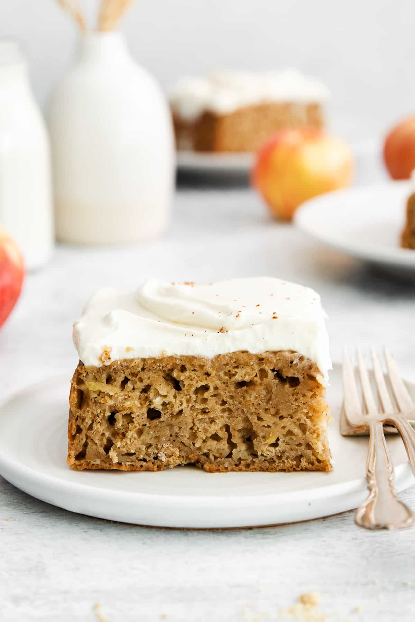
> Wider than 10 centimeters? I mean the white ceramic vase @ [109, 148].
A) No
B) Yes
A) No
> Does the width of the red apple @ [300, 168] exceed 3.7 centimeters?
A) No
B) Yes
B) Yes
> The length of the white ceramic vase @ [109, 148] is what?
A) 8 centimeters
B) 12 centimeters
B) 12 centimeters
